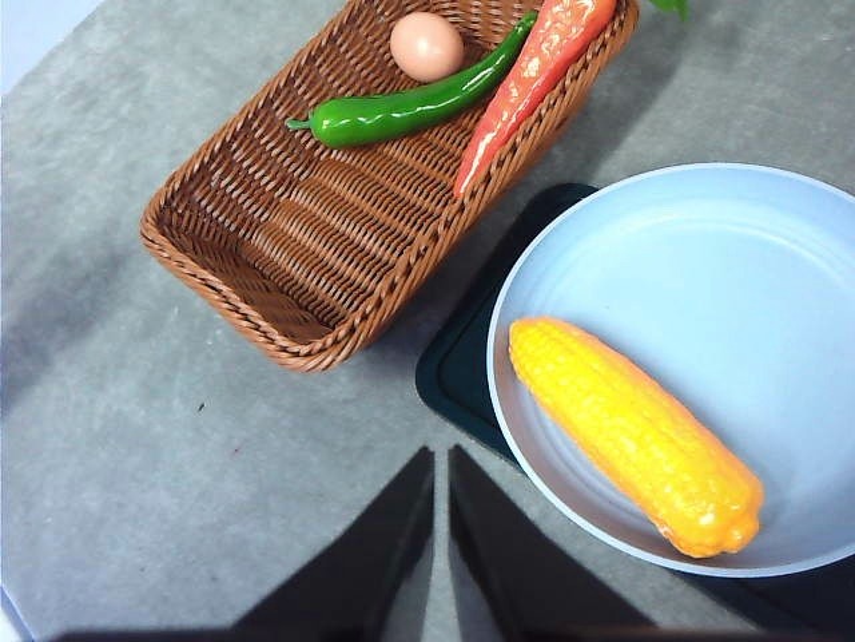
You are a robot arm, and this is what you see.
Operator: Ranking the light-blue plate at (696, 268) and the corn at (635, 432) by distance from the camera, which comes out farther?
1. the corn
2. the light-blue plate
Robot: 2.
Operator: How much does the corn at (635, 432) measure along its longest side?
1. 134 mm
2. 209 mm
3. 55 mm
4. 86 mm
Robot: 1.
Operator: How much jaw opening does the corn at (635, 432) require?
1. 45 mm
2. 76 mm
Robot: 1.
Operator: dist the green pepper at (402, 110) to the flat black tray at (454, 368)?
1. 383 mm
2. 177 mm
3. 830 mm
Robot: 2.
